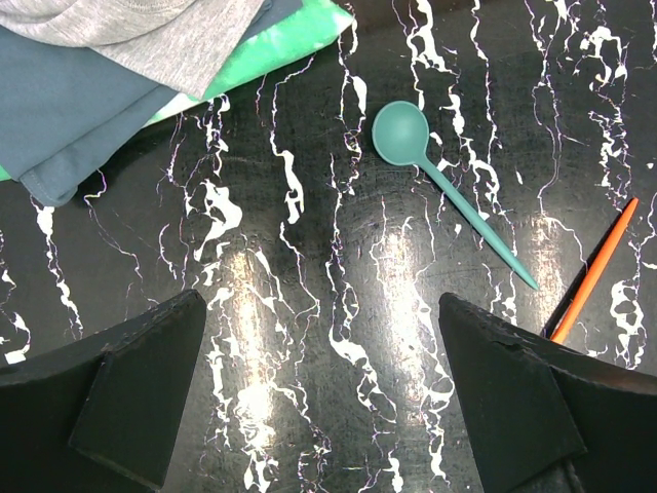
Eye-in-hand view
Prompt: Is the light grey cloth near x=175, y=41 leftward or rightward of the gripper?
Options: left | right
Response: left

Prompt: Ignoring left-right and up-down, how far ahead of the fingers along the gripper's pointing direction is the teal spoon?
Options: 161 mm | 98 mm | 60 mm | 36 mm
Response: 161 mm

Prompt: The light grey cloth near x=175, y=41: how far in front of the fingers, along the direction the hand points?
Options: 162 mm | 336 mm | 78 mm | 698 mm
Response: 162 mm

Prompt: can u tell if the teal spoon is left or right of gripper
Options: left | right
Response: right

